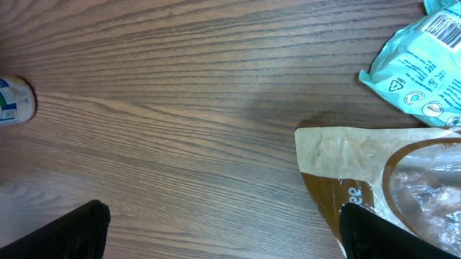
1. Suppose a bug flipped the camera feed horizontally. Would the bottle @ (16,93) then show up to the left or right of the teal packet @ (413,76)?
right
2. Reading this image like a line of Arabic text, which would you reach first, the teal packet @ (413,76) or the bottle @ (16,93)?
the teal packet
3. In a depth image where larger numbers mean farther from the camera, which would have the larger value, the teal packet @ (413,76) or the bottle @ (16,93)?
the bottle
